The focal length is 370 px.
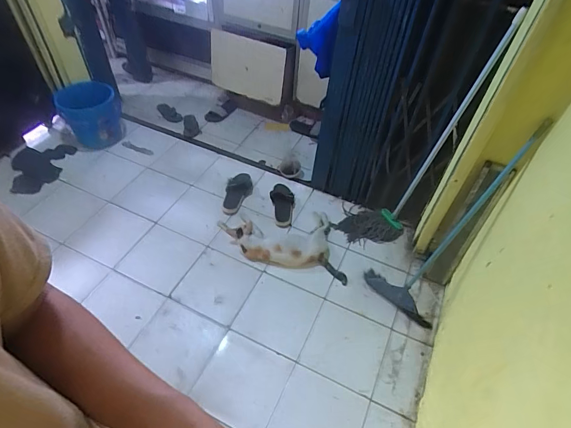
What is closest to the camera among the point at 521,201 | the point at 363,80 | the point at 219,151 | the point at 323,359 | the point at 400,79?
the point at 521,201

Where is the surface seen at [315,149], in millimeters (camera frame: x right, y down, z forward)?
(181, -389, 2192)

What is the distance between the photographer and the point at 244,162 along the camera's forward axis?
6.652 feet

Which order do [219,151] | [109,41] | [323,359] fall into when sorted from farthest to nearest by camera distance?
[109,41]
[219,151]
[323,359]

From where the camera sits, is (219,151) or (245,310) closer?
(245,310)

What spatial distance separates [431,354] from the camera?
1.42m

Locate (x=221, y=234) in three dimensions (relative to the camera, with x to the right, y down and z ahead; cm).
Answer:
(-29.7, 9.5, 169.6)

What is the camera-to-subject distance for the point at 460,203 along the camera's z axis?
148.3 cm

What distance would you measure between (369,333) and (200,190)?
1.05 m

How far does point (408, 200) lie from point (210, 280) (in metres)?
1.03

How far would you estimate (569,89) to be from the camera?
1.13m

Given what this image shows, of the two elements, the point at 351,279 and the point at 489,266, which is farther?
the point at 351,279

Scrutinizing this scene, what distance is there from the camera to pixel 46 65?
1900 mm

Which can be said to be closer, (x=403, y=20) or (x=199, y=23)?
(x=403, y=20)

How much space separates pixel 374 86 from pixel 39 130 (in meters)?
1.78

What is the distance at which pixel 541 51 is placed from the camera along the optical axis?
3.470 ft

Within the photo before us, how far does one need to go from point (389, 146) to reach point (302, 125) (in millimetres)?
756

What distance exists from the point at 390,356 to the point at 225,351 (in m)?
0.64

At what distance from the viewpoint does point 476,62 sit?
135.1cm

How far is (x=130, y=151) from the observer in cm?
201.3

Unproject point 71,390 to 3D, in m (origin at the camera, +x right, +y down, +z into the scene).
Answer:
(-0.202, 0.167, 0.346)

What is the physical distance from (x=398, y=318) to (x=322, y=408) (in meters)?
0.49

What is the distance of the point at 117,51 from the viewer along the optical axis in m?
2.46
